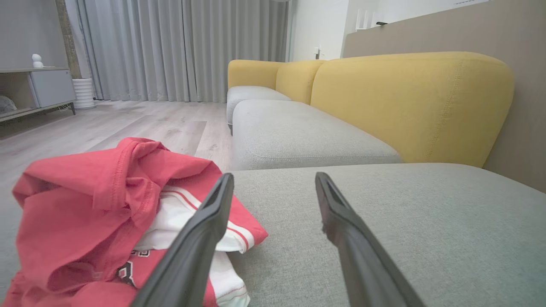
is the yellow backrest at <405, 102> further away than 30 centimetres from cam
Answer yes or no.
Yes.
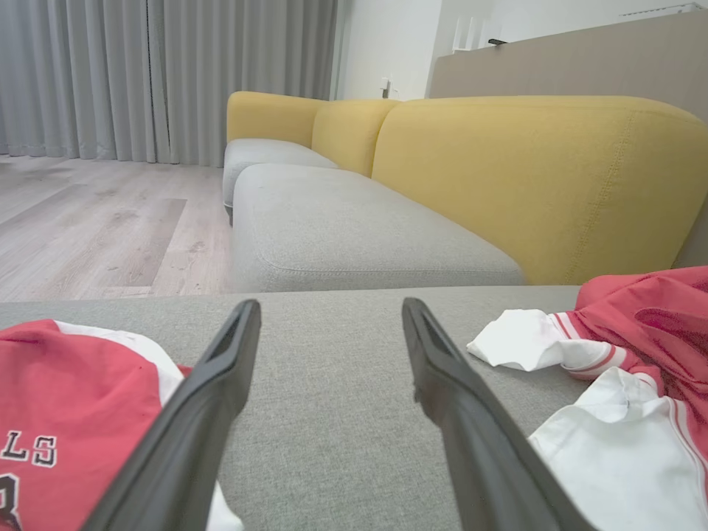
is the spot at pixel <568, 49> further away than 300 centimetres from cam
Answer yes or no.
No.
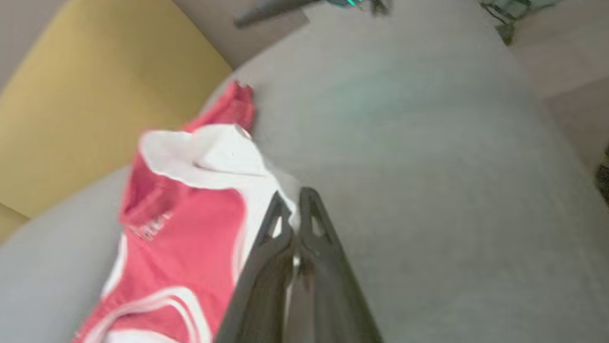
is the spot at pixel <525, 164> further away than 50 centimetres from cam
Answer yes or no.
No.
